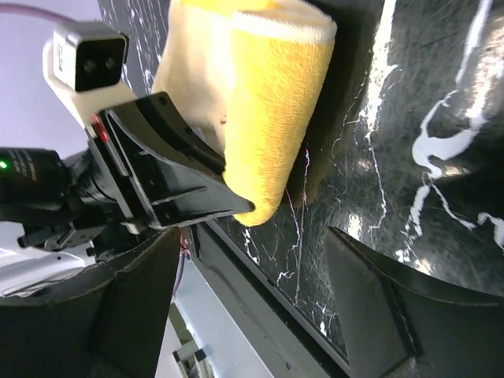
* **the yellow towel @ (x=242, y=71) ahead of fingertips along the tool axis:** 6 cm.
